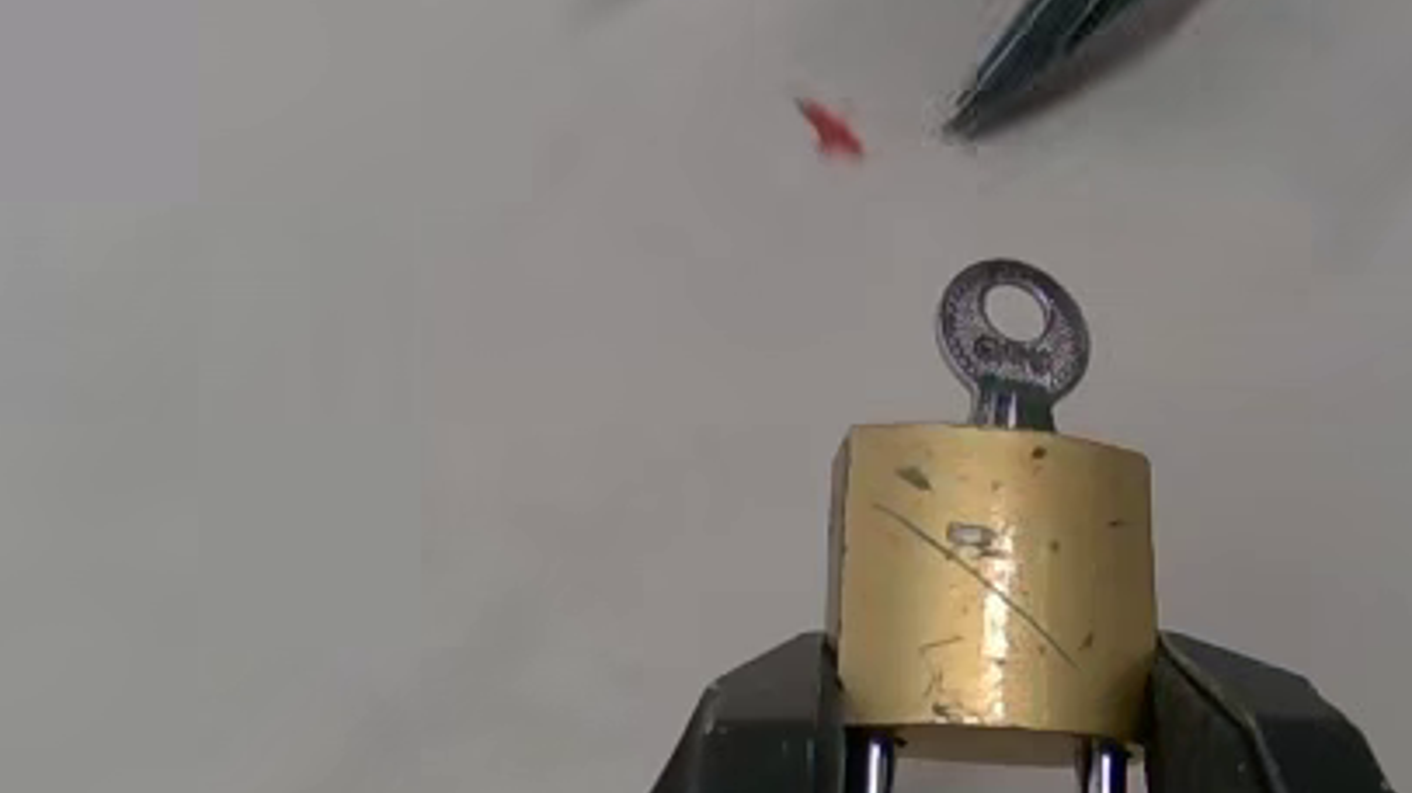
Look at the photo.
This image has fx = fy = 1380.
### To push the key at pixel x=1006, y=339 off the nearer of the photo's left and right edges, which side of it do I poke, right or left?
Left

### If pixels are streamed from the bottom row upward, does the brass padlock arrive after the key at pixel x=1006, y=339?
No

